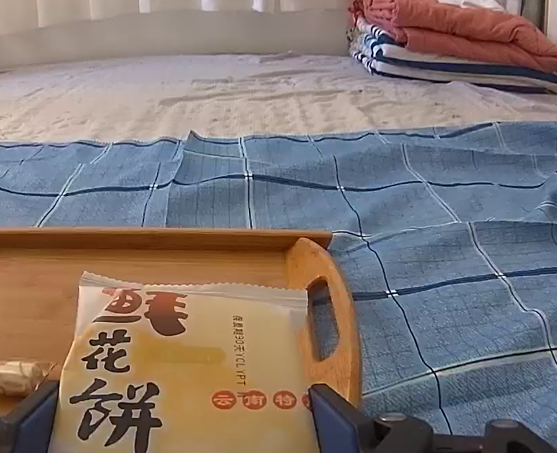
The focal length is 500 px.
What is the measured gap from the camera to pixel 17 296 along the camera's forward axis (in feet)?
1.182

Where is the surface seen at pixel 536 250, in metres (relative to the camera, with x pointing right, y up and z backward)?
(0.258, -0.018, -0.463)

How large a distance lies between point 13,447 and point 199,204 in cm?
43.1

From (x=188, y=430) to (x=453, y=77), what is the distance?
1236mm

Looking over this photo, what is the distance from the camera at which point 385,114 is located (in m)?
0.915

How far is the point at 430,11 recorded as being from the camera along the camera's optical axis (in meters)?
1.139

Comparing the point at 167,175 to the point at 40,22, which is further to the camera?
the point at 40,22

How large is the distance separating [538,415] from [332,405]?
220 mm

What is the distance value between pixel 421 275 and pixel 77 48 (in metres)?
1.420

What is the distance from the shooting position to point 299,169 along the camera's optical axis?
1.902ft

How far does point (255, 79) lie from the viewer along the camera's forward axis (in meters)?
1.159

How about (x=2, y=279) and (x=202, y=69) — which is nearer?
(x=2, y=279)

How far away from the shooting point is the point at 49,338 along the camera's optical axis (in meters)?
0.320

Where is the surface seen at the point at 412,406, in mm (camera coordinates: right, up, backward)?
(83, -105, -287)

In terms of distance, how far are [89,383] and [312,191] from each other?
1.468 feet

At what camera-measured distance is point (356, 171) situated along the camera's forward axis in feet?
2.000

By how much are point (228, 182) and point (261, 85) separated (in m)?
0.623

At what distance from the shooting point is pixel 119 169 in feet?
1.950

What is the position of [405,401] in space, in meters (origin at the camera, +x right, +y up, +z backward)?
(0.078, -0.102, -0.288)

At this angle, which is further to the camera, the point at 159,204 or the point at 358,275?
the point at 159,204

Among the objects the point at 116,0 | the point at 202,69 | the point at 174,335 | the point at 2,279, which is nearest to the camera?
the point at 174,335

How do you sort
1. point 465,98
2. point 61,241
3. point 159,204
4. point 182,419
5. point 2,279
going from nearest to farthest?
point 182,419
point 2,279
point 61,241
point 159,204
point 465,98

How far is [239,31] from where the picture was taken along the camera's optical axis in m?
1.493
